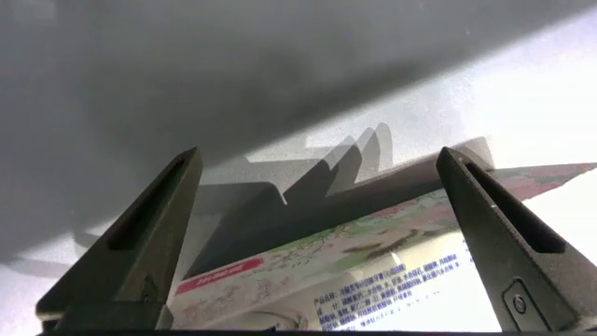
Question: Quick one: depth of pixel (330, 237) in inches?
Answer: 5.7 inches.

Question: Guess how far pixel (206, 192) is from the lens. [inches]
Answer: 5.6 inches.

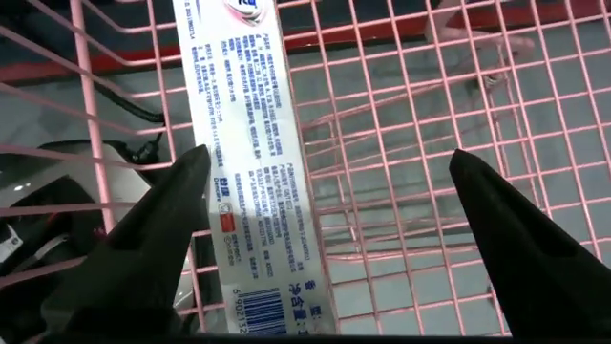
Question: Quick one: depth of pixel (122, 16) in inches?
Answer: 29.0 inches.

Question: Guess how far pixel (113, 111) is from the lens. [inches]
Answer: 30.5 inches.

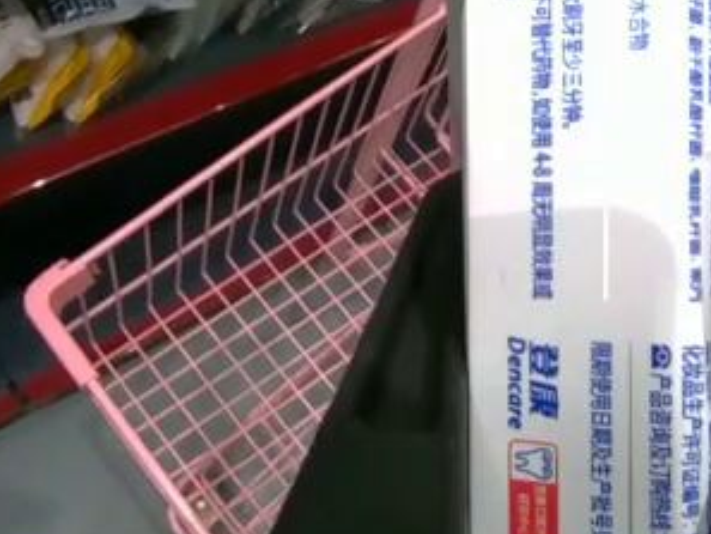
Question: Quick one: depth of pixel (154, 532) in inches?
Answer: 45.9 inches.

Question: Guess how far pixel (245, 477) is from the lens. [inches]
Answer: 45.7 inches.

